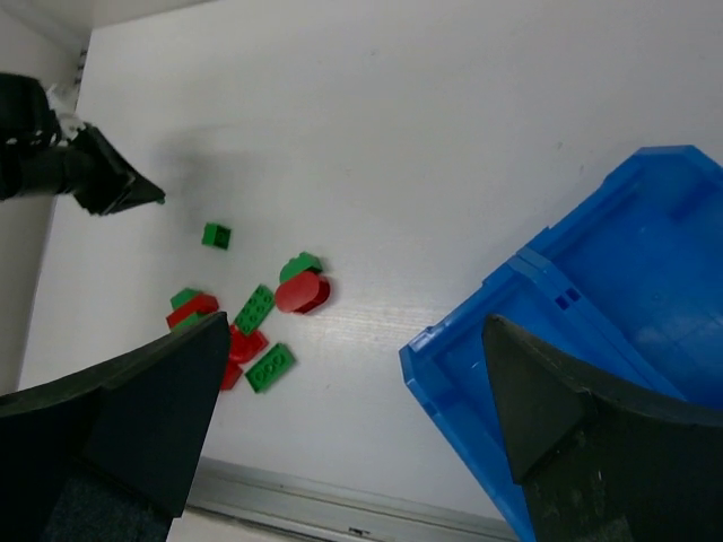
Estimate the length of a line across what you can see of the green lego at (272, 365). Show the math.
Actual size ~ 6.7 cm
Edge pixels: (251, 386), (288, 350)
Size in the image = sqrt((288 - 251)**2 + (386 - 350)**2) = 52 px
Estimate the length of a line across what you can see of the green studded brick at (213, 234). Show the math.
Actual size ~ 3.6 cm
Edge pixels: (203, 233), (230, 238)
Size in the image = sqrt((230 - 203)**2 + (238 - 233)**2) = 27 px
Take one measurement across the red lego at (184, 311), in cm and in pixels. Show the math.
Actual size ~ 6.8 cm
Edge pixels: (166, 319), (215, 299)
Size in the image = sqrt((215 - 166)**2 + (319 - 299)**2) = 53 px
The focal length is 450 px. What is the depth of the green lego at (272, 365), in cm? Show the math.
Depth = focal length * actual size / size in the image = 450 * 6.7 / 52 = 58.0 cm
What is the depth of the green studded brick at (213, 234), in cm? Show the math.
Depth = focal length * actual size / size in the image = 450 * 3.6 / 27 = 60.0 cm
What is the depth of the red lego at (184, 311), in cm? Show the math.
Depth = focal length * actual size / size in the image = 450 * 6.8 / 53 = 57.7 cm
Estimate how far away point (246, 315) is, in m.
0.58
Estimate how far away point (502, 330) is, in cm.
12.9
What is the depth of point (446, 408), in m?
0.40
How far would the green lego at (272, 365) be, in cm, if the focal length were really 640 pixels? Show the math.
Depth = focal length * actual size / size in the image = 640 * 6.7 / 52 = 82.5 cm
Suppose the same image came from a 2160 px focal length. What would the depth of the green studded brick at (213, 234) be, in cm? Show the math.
Depth = focal length * actual size / size in the image = 2160 * 3.6 / 27 = 288.0 cm
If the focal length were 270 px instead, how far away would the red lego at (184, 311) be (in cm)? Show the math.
Depth = focal length * actual size / size in the image = 270 * 6.8 / 53 = 34.6 cm
